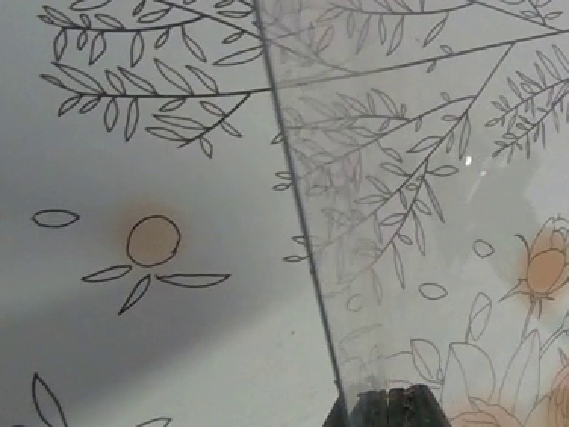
Prompt: How far from the camera would you say the spot at (533,368) is (inches)?
Response: 5.7 in

Prompt: What's the as-the-crow-flies distance from the spot at (229,155) to the spot at (507,76) (inches)?
Response: 2.6 in

Prompt: Can you estimate how far the spot at (150,420) is from the spot at (533,368) (inches)?
Response: 3.4 in

